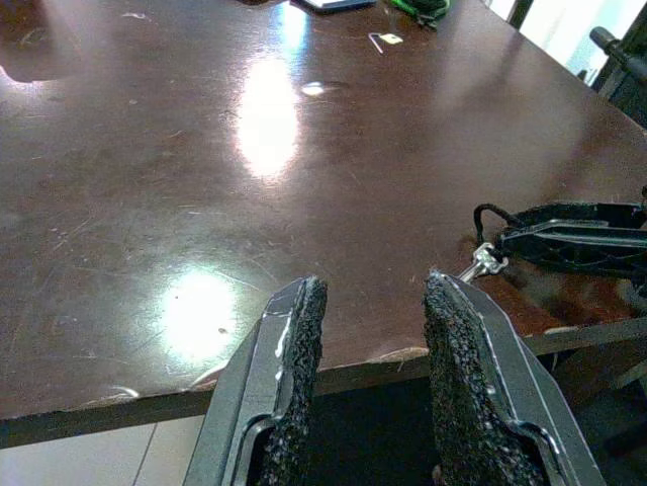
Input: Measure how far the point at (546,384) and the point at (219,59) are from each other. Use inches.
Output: around 14.5 inches
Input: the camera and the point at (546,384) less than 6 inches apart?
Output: yep
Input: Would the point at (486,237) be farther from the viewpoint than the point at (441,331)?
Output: yep
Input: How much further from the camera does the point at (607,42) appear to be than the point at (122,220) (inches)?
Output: around 32.3 inches
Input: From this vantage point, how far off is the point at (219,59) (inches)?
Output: around 14.1 inches
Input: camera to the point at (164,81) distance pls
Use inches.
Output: around 12.6 inches
